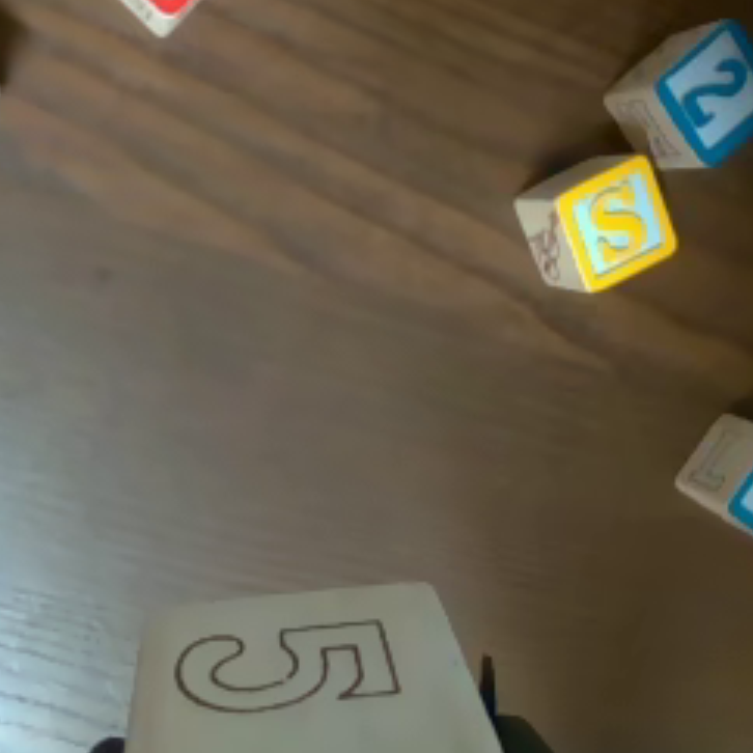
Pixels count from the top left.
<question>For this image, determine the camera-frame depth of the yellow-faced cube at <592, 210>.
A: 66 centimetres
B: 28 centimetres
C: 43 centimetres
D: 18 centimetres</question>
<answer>B: 28 centimetres</answer>
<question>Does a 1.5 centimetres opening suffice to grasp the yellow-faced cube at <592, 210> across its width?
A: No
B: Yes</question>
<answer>A: No</answer>
